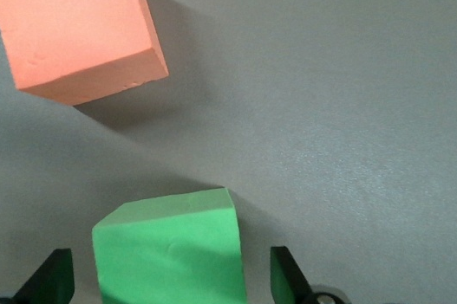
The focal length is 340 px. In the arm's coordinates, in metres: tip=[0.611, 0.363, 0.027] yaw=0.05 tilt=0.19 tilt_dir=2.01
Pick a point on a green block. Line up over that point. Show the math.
Green block: pixel (168, 250)
Going straight down, the gripper lands at: (172, 253)
Gap right in the picture ~ 0.003 m
Gap up in the picture ~ 0.011 m
Picture right, in the arm's axes = (cos(yaw), sin(yaw)) = (cos(0.05), sin(0.05)) = (0.999, 0.050)
Picture up, in the arm's axes = (-sin(yaw), cos(yaw)) = (-0.050, 0.999)
Move = gap right * picture right + gap up * picture up = 0.003 * (0.999, 0.050) + 0.011 * (-0.050, 0.999) = (0.002, 0.011) m
Target = tip + move = (0.611, 0.363) + (0.002, 0.011) = (0.613, 0.374) m
Length of the move = sqrt(0.002**2 + 0.011**2) = 0.011 m
Lined up before moving (within 0.02 m)? 0.011 < 0.02, so yes
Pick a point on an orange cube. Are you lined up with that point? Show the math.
Orange cube: pixel (72, 12)
Going straight down, the gripper lands at: (172, 253)
Gap right in the picture ~ -0.039 m
Gap up in the picture ~ 0.110 m
Picture right, in the arm's axes = (cos(yaw), sin(yaw)) = (cos(0.05), sin(0.05)) = (0.999, 0.050)
Picture up, in the arm's axes = (-sin(yaw), cos(yaw)) = (-0.050, 0.999)
Move = gap right * picture right + gap up * picture up = -0.039 * (0.999, 0.050) + 0.110 * (-0.050, 0.999) = (-0.044, 0.108) m
Target = tip + move = (0.611, 0.363) + (-0.044, 0.108) = (0.567, 0.471) m
Length of the move = sqrt((-0.044)**2 + 0.108**2) = 0.117 m
Lined up (within 0.02 m)? 0.117 >= 0.02, so no
